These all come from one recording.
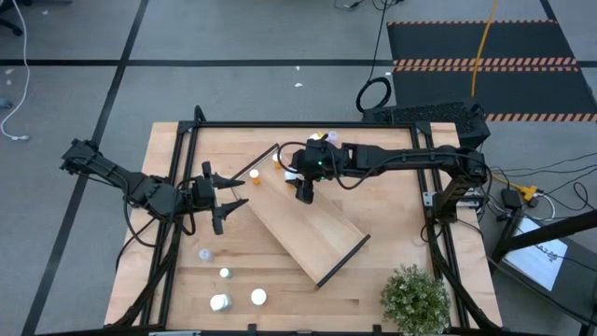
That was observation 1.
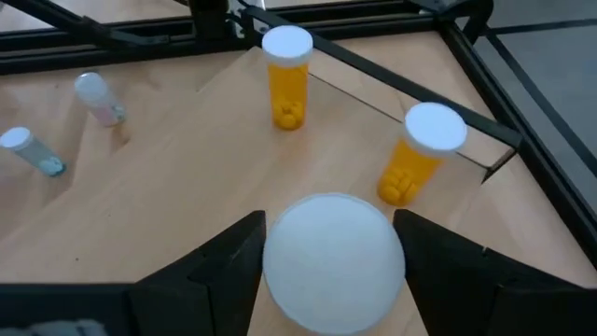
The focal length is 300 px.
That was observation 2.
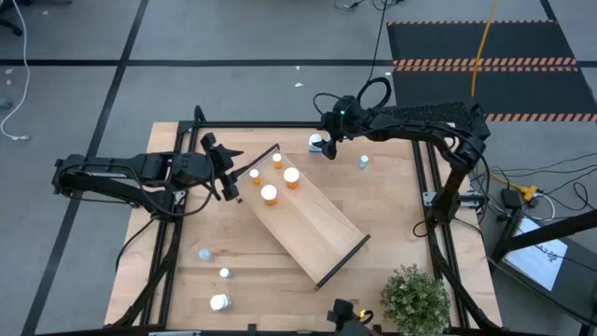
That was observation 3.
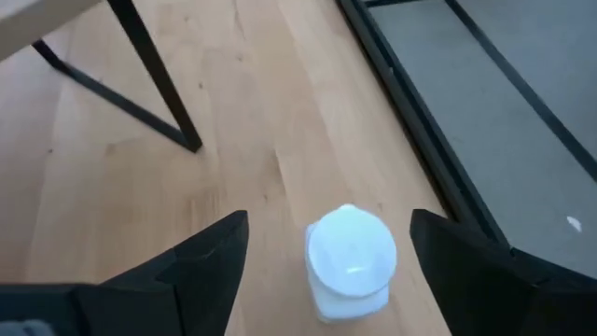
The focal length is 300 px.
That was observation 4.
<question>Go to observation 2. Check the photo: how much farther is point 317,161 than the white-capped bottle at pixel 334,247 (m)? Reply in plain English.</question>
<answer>Measured from the camera, point 317,161 sits behind the white-capped bottle at pixel 334,247 by 0.098 m.</answer>
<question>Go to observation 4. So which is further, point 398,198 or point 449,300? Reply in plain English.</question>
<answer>Of point 398,198 and point 449,300, the one sitting further away is point 398,198.</answer>
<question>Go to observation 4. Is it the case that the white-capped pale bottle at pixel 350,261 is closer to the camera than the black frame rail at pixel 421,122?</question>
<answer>yes</answer>
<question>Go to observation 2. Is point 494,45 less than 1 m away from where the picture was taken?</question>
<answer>no</answer>
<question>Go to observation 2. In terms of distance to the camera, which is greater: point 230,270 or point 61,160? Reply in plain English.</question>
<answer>Out of point 230,270 and point 61,160, the one further from the camera is point 61,160.</answer>
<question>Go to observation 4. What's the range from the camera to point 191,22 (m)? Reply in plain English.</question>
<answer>The estimated depth of point 191,22 from the camera is 0.347 m.</answer>
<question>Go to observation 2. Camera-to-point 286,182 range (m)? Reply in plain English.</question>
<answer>Relative to the camera, point 286,182 sits at a depth of 0.182 m.</answer>
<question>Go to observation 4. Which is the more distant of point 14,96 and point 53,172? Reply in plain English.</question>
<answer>Of point 14,96 and point 53,172, the more distant from the viewpoint is point 14,96.</answer>
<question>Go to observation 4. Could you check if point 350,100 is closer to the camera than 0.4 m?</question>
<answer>yes</answer>
